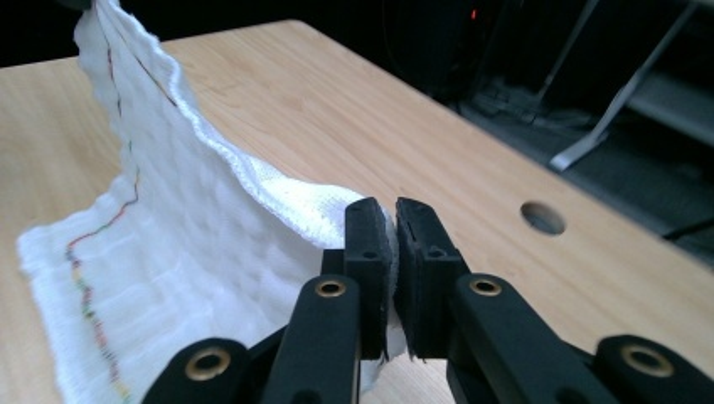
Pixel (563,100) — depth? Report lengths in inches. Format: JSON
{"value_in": 77.8}

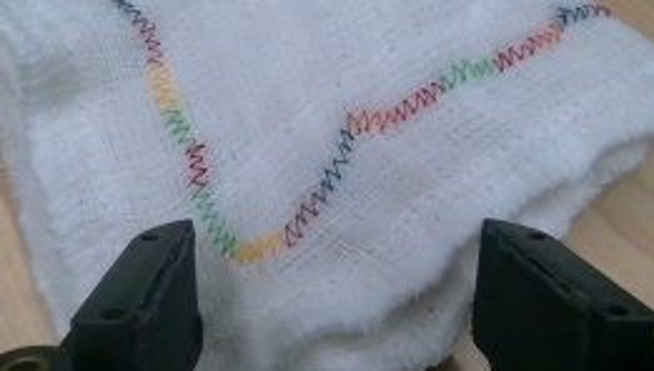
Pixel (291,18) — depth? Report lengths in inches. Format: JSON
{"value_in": 4.9}

